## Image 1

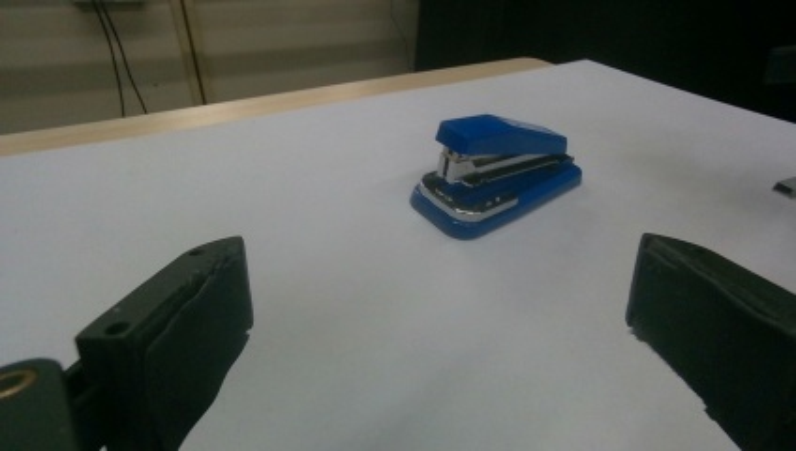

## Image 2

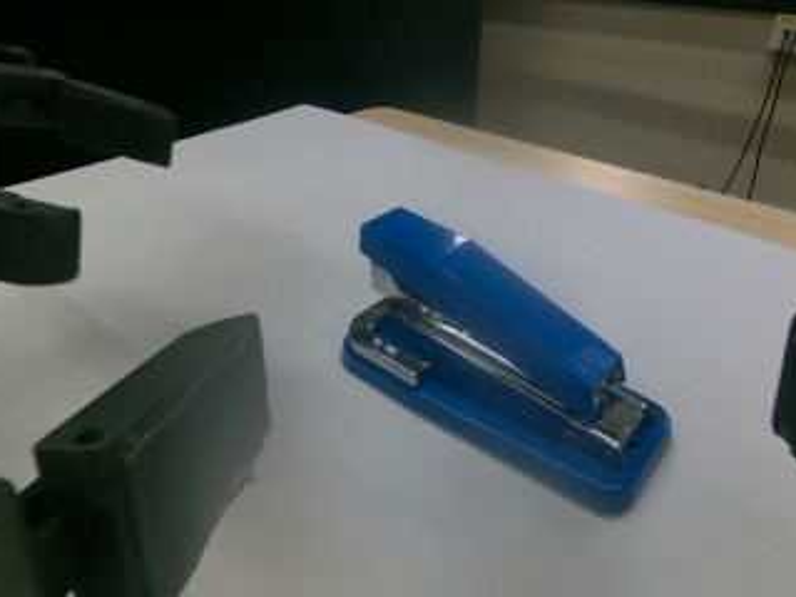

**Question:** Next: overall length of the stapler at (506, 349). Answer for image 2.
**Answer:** It comes to about 130 mm.

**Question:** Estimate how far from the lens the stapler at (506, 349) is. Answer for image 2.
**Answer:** The stapler at (506, 349) sits about 187 mm away.

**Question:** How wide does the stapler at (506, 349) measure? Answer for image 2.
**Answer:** 59 mm

